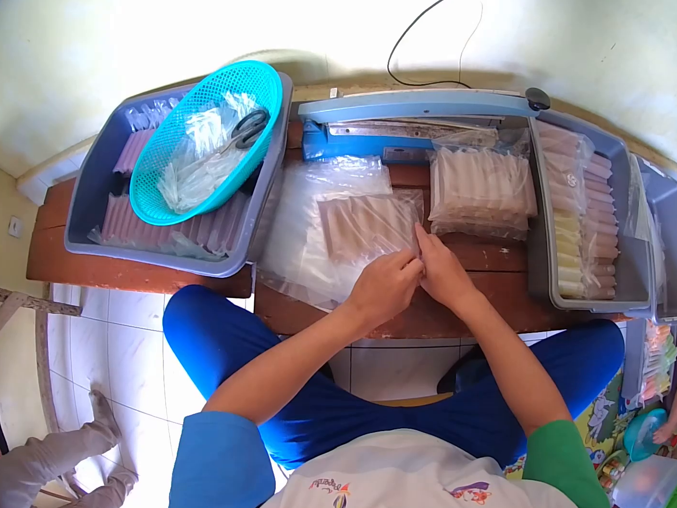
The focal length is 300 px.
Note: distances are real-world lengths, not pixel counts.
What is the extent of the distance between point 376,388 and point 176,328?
1.821 feet

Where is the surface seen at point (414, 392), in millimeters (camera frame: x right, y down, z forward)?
(205, 381, 726)

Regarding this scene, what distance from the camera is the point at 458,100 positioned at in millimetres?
383

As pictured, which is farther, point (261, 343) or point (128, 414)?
point (128, 414)

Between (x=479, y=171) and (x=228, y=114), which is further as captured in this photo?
(x=228, y=114)

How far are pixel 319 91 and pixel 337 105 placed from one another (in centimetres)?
15.0

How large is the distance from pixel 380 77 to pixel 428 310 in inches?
18.19

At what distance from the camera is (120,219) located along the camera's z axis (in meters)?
0.527

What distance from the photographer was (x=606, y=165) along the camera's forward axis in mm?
446

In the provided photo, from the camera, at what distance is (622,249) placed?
416 mm

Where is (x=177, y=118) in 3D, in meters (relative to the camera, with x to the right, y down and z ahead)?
(-0.302, -0.252, 0.447)

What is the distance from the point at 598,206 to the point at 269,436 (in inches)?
30.13

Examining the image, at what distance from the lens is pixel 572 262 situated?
1.394 feet

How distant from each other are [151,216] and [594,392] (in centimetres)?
81.2

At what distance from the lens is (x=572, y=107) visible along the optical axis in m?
0.458

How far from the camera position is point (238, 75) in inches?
17.23

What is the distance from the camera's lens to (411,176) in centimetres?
53.5

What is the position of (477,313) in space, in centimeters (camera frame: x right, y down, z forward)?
(19.8, 8.4, 38.3)

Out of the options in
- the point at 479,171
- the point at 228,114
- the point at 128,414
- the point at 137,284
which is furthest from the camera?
the point at 128,414

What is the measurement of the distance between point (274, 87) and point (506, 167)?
402 mm

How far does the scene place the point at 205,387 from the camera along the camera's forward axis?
0.390 m

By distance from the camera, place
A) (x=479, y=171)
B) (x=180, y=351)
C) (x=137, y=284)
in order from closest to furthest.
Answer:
(x=180, y=351) < (x=479, y=171) < (x=137, y=284)

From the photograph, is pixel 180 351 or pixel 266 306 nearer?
pixel 180 351
